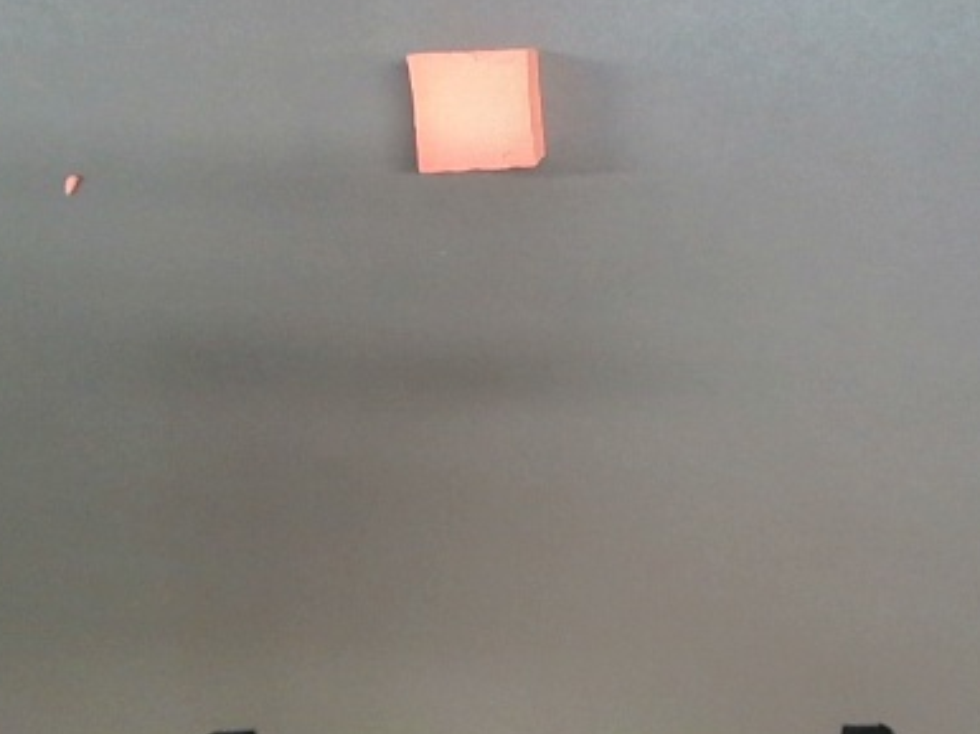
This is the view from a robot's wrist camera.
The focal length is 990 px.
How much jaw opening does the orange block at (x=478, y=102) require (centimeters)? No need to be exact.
6 centimeters
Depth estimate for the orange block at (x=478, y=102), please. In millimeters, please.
486 millimeters
